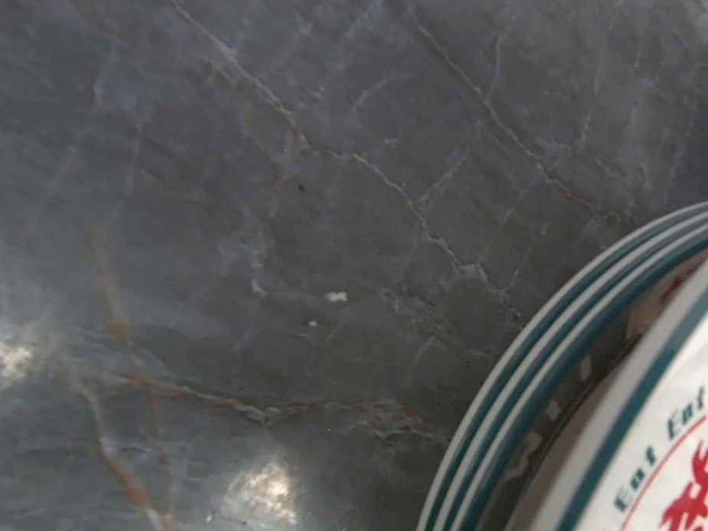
(1) How far does point column 414, row 196 lie from the point of view of this shot? Reply in plain English.
Solution: About 123 millimetres.
(2) what depth is point column 62, row 186 at
Reply in plain English.
Solution: It's roughly 110 millimetres from the lens.
(3) Give me the range from the camera to point column 361, row 426. Reply in plain English.
Solution: The camera is 129 millimetres from point column 361, row 426.
